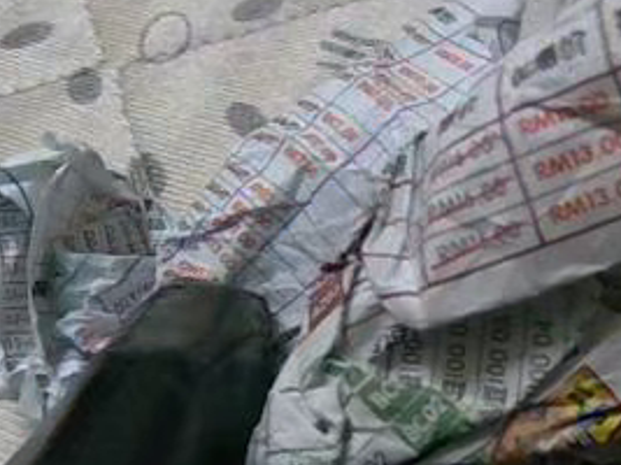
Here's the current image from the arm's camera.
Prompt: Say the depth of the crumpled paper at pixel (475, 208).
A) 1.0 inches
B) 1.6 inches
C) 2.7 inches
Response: C

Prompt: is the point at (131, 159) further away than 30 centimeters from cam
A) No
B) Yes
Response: A

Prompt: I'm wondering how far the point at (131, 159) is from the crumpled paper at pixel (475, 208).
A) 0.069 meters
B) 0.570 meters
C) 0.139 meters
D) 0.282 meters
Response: A

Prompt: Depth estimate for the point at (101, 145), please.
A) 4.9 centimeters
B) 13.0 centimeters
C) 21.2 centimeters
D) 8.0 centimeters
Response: B

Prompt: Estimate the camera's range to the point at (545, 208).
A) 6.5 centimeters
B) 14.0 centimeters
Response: A

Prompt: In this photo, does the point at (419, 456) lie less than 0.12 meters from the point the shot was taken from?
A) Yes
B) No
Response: A

